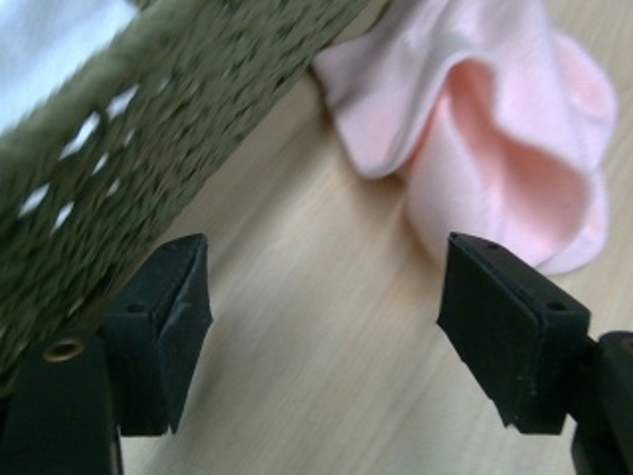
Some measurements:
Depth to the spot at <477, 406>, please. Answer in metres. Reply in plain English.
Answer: The photo places the spot at <477, 406> at a depth of 0.141 metres.
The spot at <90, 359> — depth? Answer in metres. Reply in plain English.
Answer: In camera coordinates, the spot at <90, 359> has a depth of 0.061 metres.
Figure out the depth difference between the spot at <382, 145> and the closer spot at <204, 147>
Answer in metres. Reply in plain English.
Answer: Taking the spot at <204, 147> as the reference, the spot at <382, 145> is farther away by 0.033 metres.
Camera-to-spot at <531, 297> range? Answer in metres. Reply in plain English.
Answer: The spot at <531, 297> has a depth from the camera of 0.074 metres.
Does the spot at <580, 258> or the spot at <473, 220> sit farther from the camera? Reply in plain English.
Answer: In terms of distance to the camera, between the spot at <580, 258> and the spot at <473, 220> the larger belongs to the spot at <580, 258>.
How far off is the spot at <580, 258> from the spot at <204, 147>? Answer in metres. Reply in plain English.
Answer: The 3D distance between the spot at <204, 147> and the spot at <580, 258> comes to 0.136 metres.
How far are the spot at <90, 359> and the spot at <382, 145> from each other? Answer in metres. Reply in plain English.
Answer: Straight-line distance, the spot at <90, 359> to the spot at <382, 145>: 0.124 metres.
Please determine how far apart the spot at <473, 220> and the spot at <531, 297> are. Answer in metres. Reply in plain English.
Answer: The estimated distance from the spot at <531, 297> to the spot at <473, 220> is 0.068 metres.
